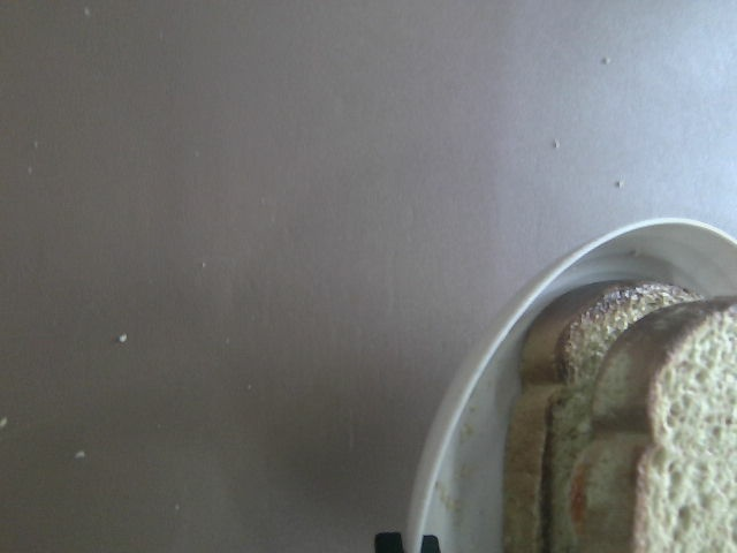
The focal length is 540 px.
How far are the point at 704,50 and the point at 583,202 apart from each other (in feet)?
0.444

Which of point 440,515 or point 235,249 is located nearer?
point 440,515

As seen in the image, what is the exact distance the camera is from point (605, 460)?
142 millimetres

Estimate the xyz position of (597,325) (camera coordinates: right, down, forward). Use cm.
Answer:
(6.9, 1.4, 16.3)

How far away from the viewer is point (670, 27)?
0.297 metres

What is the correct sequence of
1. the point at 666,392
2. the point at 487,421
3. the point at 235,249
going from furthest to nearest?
the point at 235,249 → the point at 487,421 → the point at 666,392

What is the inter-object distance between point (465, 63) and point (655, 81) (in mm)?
126

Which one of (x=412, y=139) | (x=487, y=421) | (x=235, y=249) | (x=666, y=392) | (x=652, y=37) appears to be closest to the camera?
(x=666, y=392)

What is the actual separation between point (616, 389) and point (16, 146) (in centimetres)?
19.2

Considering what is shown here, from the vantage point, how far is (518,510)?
0.160 m

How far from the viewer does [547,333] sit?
6.55 inches

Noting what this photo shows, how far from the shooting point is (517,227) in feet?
0.822

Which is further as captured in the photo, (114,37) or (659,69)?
(659,69)

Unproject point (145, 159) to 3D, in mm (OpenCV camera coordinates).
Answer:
(-75, -41, 181)

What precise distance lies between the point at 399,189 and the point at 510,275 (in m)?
0.069

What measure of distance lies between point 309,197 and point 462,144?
0.076 metres

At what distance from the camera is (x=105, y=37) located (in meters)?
0.175

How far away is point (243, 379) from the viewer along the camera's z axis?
7.70 inches

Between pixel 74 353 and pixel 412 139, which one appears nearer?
pixel 74 353

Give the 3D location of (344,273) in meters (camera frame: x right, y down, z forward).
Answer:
(-0.010, -0.002, 0.213)

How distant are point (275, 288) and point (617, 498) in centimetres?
12.9

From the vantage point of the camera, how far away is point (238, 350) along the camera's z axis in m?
0.195

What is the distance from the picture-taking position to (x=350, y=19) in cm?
21.3
